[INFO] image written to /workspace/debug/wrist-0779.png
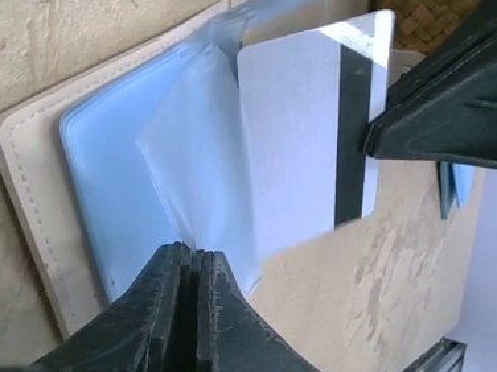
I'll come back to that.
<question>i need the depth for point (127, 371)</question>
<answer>7.1 cm</answer>
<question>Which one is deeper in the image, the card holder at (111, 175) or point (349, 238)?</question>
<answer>point (349, 238)</answer>
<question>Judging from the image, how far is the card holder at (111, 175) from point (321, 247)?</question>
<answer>17.6 cm</answer>
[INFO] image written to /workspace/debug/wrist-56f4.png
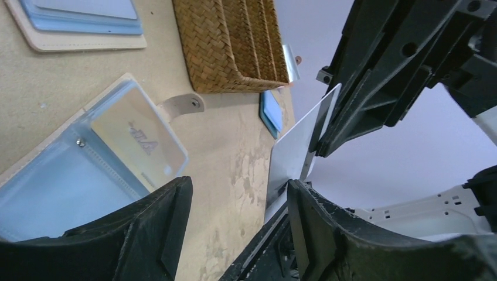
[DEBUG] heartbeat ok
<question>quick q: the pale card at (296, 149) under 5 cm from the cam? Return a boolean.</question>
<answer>false</answer>
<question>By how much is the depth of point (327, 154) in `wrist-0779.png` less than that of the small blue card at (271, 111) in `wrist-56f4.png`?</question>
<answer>33.4 cm</answer>
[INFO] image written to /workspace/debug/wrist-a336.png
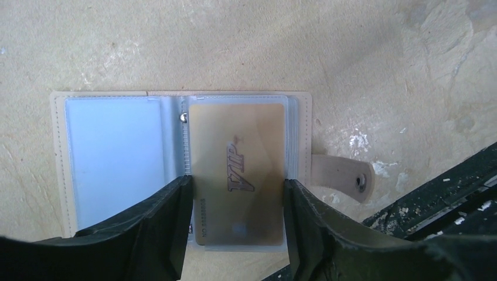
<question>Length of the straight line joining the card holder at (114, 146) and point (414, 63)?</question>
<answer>19.9 cm</answer>
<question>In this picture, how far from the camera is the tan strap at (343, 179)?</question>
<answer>15.2 cm</answer>
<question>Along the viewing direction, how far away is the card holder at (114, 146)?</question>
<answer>15.5 cm</answer>
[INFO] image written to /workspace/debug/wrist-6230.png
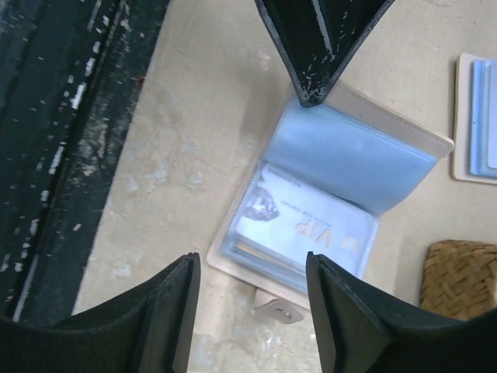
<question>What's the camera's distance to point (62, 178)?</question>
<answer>24.0 cm</answer>
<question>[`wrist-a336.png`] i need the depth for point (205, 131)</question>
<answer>14.4 cm</answer>
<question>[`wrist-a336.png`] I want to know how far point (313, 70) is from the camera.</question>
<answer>16.1 cm</answer>
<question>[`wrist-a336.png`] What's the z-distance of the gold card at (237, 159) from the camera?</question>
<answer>14.5 cm</answer>
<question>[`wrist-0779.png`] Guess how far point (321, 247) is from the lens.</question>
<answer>30.8 cm</answer>
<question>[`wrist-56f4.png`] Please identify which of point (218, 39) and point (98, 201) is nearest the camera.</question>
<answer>point (98, 201)</answer>
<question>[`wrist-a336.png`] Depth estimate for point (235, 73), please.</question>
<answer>15.8 cm</answer>
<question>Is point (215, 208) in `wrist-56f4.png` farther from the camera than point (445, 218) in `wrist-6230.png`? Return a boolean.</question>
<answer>true</answer>
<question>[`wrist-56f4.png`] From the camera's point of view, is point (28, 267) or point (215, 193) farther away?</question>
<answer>point (215, 193)</answer>
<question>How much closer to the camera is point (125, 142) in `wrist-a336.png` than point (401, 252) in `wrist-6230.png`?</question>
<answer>9.7 cm</answer>
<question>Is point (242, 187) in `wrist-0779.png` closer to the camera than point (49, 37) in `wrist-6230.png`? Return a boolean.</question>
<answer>true</answer>
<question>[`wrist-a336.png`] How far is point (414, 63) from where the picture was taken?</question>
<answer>16.4 cm</answer>
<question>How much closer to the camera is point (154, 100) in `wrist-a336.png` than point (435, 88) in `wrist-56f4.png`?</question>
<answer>49.9 cm</answer>
